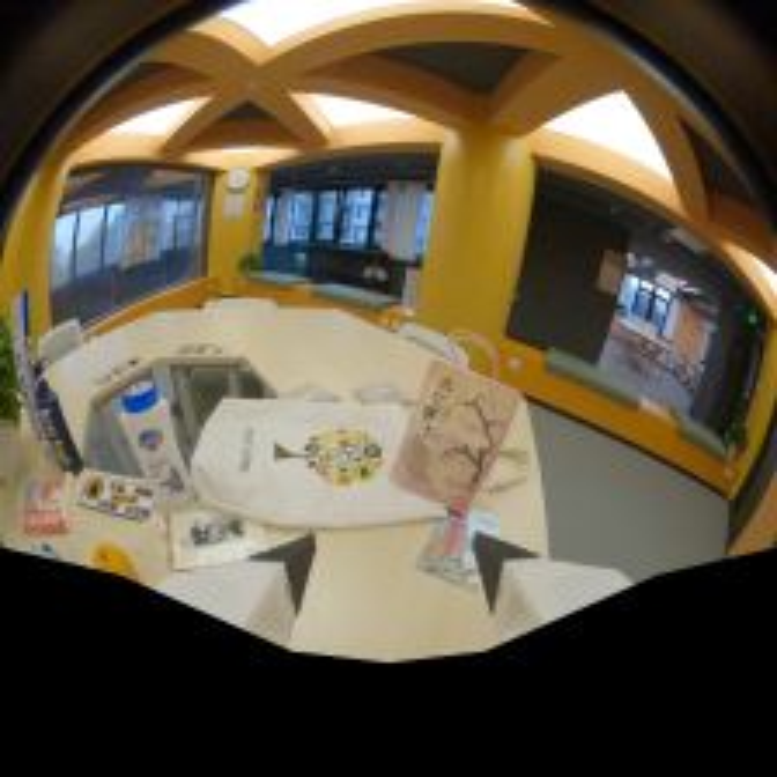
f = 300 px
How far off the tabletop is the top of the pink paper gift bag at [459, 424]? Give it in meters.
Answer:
0.196
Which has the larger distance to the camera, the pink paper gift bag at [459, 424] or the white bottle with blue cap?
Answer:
pink paper gift bag
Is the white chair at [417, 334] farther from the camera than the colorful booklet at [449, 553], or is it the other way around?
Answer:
white chair
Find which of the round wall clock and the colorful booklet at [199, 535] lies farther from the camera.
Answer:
round wall clock
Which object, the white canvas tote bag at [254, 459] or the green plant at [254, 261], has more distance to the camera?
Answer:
green plant
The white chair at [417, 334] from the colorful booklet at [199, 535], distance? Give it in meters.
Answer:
1.135
